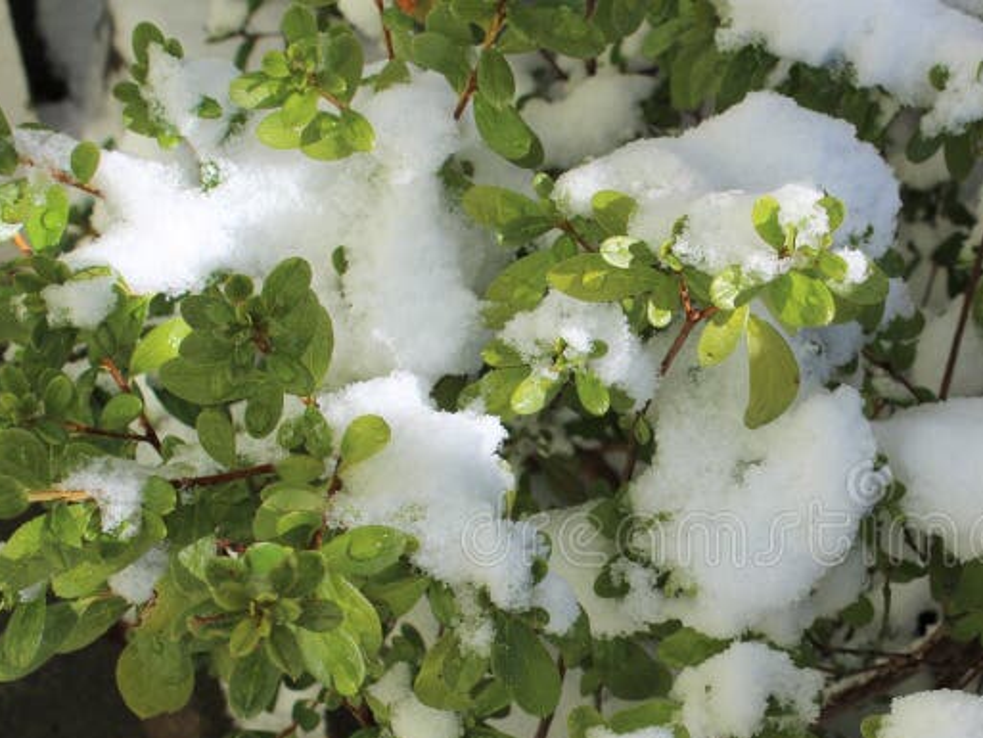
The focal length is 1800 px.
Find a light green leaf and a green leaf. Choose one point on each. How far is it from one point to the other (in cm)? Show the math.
Light green leaf: pixel (769, 372), depth ≈ 45.3 cm
Green leaf: pixel (600, 278), depth ≈ 44.3 cm
Gap across the image ≈ 4.7 cm
Depth gap = 45.3 - 44.3 = 1.0 cm
Total distance = √(gap across the image² + depth gap²) = √(4.7² + 1.0²) = 4.8 cm
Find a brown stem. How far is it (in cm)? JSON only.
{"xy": [972, 290], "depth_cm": 60.7}
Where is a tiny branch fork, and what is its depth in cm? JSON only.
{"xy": [173, 482], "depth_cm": 44.1}
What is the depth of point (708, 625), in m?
0.498
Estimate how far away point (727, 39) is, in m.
0.524
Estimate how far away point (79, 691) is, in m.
0.800
